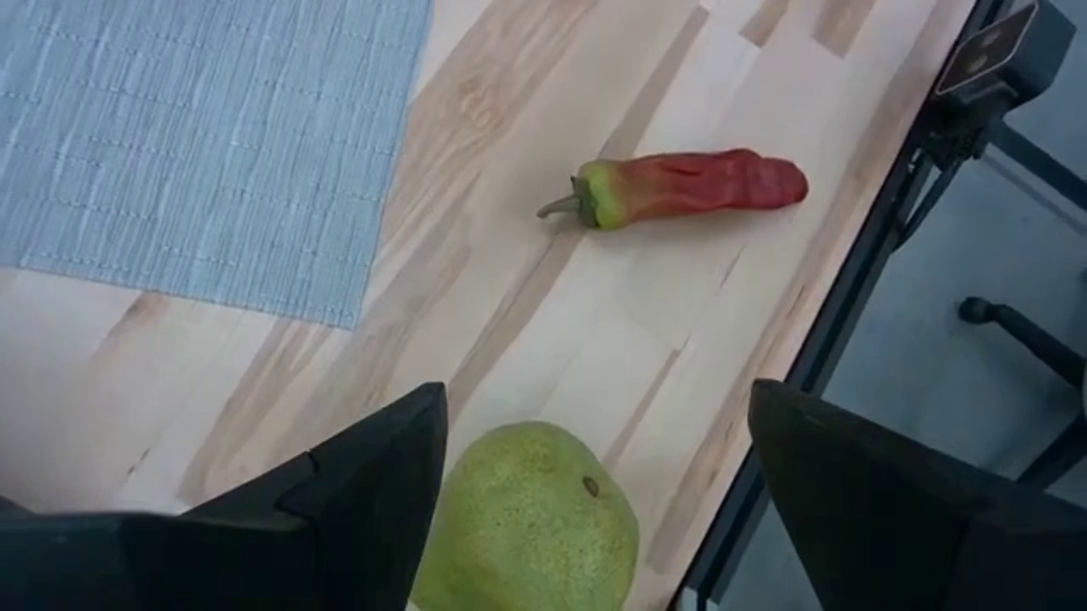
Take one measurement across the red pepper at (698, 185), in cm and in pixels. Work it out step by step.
Actual size ≈ 12.4 cm
Endpoints: (559, 199), (804, 175)
Size in the image = √((804 − 559)² + (199 − 175)²) = 246 px
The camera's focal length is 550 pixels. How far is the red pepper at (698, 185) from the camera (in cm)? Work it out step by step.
Distance = focal length × actual size ÷ size in the image = 550 × 12.4 ÷ 246 = 27.7 cm
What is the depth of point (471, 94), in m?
0.276
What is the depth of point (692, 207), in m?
0.260
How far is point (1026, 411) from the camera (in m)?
1.271
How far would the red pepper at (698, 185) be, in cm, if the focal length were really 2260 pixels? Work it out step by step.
Distance = focal length × actual size ÷ size in the image = 2260 × 12.4 ÷ 246 = 113.9 cm
